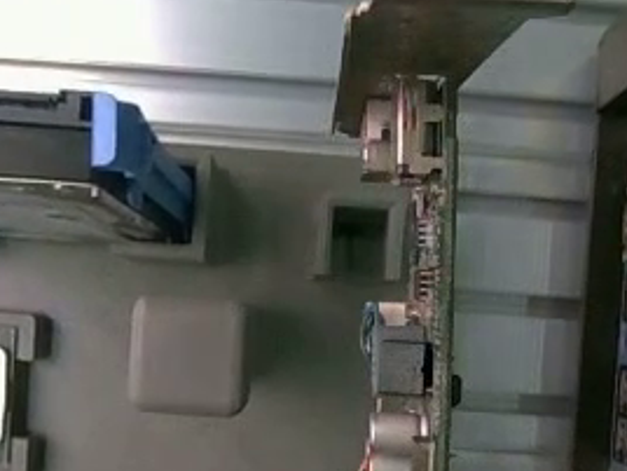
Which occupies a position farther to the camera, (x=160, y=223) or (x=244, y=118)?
(x=244, y=118)

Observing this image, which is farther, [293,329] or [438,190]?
[293,329]

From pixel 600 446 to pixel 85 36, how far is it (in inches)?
10.26

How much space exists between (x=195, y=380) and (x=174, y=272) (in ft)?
0.482

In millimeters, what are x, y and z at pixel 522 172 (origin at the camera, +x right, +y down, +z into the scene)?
(85, -25, 377)

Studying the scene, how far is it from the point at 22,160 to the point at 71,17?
181 mm

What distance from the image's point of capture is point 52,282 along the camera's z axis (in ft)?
1.200

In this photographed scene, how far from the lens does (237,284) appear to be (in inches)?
14.43

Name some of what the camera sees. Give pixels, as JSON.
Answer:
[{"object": "card", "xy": [426, 385]}]

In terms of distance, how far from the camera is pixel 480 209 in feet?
1.232

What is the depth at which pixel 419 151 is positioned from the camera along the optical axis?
0.140 meters

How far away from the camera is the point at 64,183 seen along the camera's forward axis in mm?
219

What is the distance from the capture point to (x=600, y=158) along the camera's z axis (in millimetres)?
358

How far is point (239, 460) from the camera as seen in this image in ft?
1.186

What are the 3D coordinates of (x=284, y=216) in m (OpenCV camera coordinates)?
(-0.011, -0.007, 0.369)

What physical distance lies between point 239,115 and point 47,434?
0.486 feet

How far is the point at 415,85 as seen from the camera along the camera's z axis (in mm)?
142

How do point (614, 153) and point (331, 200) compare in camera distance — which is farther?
point (614, 153)
